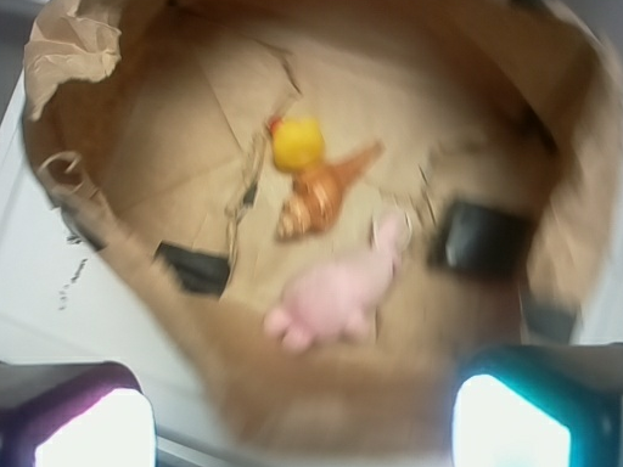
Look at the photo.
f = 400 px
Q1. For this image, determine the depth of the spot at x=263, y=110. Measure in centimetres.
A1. 26.4 cm

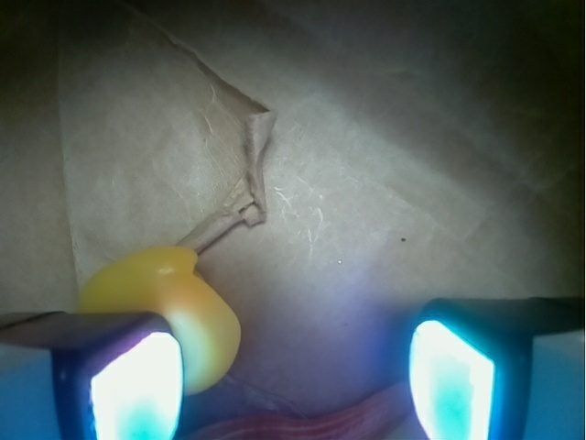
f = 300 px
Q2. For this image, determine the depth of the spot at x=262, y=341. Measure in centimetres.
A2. 8.2 cm

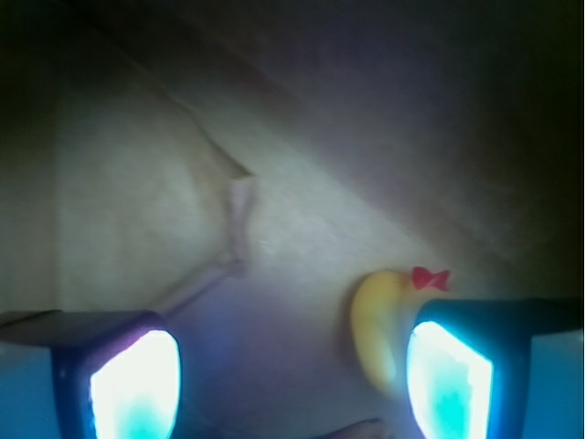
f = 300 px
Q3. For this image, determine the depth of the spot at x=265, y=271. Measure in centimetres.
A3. 9.0 cm

